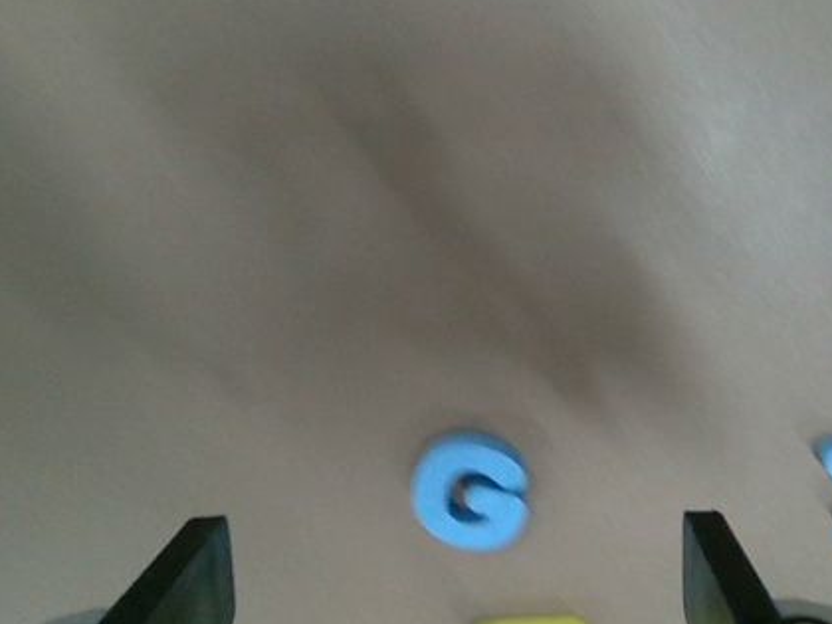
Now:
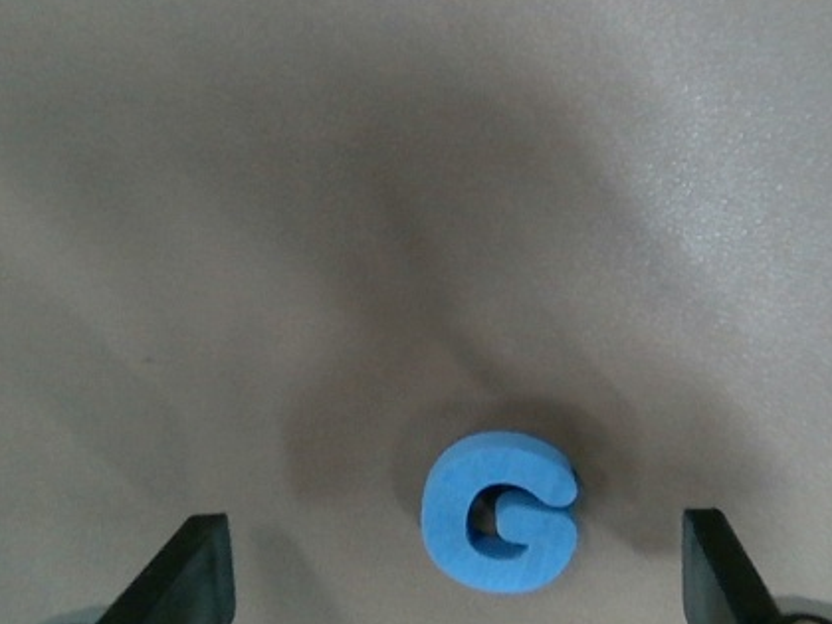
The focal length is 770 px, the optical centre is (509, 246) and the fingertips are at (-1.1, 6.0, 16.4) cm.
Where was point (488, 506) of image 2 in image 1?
[462, 486]
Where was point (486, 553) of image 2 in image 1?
[460, 520]
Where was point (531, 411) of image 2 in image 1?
[495, 417]
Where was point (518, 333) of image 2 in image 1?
[486, 363]
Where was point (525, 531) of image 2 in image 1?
[489, 507]
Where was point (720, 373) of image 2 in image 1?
[641, 390]
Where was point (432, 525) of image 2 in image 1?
[419, 496]
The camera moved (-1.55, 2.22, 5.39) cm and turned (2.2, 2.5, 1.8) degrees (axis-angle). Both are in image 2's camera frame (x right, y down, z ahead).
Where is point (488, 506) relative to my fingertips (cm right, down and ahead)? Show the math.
Same point in image 1: (462, 486)
Lens distortion: small
With the camera's turn undone = (462, 486) rotated by (-2.2, -2.5, -1.8) degrees = (436, 522)
Parallax in x = 436 − 488 = -52 px
Pixels from centre = 436 − 509 = -73 px
Depth = (focal length × move right − pixels from centre × move ahead) ÷ parallax = (770 × (-1.55) − (-73) × 5.39) ÷ (-52) = (-1193.5 − (-393.47)) ÷ (-52) = -800.03 ÷ (-52) = 15.4 cm
Right of the camera = (x − centre x) × depth ÷ focal length = (488 − 509) × 15.4 ÷ 770 = -0.4 cm
Down from the camera = (y − centre y) × depth ÷ focal length = (506 − 246) × 15.4 ÷ 770 = 5.2 cm
From the fingertips = (right, down, depth) − fingertips = (-0.4, 5.2, 15.4) − (-1.1, 6.0, 16.4) = (0.7, -0.8, -1.0) cm
If I closed now, would that point be between the fingertips? yes
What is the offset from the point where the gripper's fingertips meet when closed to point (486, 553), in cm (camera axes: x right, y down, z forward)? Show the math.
Same point in image 1: (460, 520)
Lens distortion: small
With the camera's turn undone = (460, 520) rotated by (-2.2, -2.5, -1.8) degrees = (434, 557)
Parallax in x = 434 − 486 = -52 px
Pixels from centre = 434 − 509 = -75 px
Depth = (focal length × move right − pixels from centre × move ahead) ÷ parallax = (770 × (-1.55) − (-75) × 5.39) ÷ (-52) = (-1193.5 − (-404.25)) ÷ (-52) = -789.25 ÷ (-52) = 15.2 cm
Right of the camera = (x − centre x) × depth ÷ focal length = (486 − 509) × 15.2 ÷ 770 = -0.5 cm
Down from the camera = (y − centre y) × depth ÷ focal length = (553 − 246) × 15.2 ÷ 770 = 6.1 cm
From the fingertips = (right, down, depth) − fingertips = (-0.5, 6.1, 15.2) − (-1.1, 6.0, 16.4) = (0.6, 0.1, -1.2) cm
If I closed now, would that point be between the fingertips? yes
